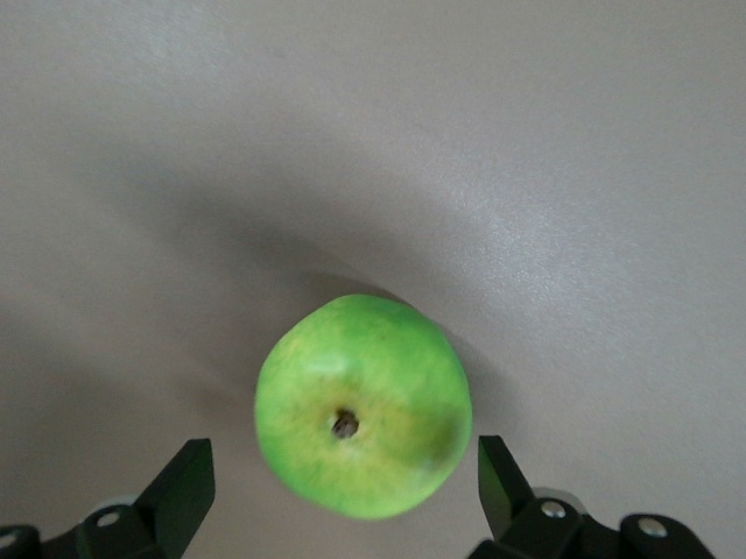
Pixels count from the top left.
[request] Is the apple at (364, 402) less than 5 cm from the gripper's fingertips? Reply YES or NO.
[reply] YES.
